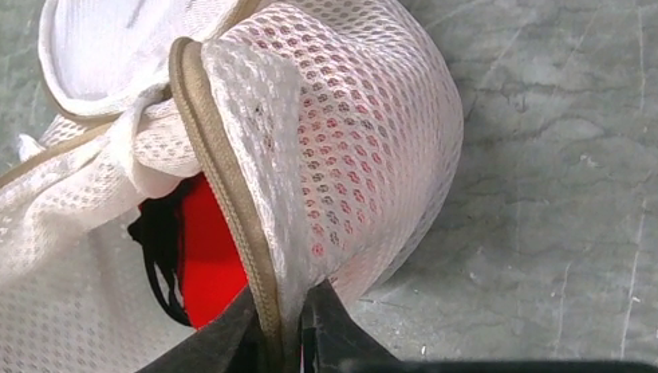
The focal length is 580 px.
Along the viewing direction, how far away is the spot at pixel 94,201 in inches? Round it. 8
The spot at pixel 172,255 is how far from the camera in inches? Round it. 10
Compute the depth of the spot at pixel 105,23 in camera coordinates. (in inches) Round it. 10
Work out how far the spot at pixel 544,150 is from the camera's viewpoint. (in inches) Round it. 9
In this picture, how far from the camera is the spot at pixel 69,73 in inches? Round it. 10
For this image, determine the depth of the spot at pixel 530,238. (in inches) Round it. 9
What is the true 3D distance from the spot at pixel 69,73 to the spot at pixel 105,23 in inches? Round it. 1
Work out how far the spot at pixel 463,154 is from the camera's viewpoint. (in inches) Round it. 9
